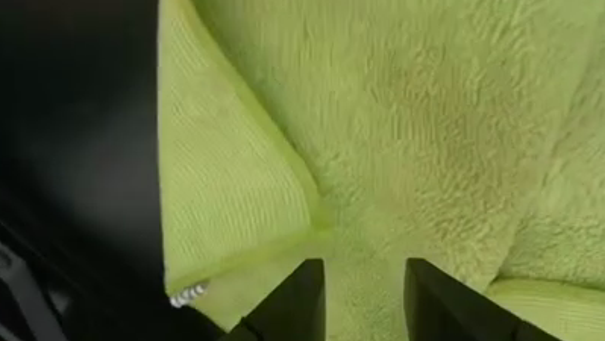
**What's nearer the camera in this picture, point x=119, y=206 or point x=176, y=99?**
point x=176, y=99

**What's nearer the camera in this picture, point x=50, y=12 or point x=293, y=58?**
point x=293, y=58

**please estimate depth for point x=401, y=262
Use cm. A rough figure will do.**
16 cm

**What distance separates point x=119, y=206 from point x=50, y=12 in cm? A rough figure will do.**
7 cm

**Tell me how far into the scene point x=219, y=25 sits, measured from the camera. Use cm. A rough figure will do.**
15 cm

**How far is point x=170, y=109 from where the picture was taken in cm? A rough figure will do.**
16 cm

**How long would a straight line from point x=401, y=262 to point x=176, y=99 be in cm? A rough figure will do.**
9 cm

